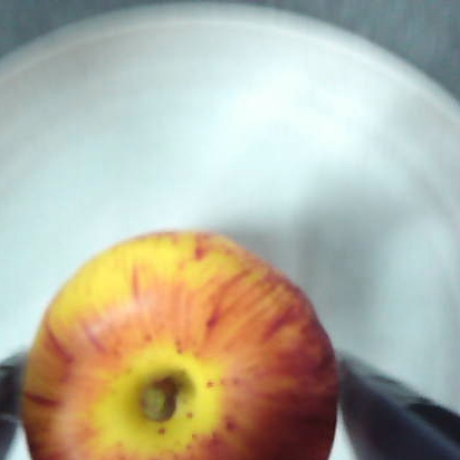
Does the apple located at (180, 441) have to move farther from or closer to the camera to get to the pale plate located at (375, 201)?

Farther

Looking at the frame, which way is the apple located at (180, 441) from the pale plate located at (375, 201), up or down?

Down

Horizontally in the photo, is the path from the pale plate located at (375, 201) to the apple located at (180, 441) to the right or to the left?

Left

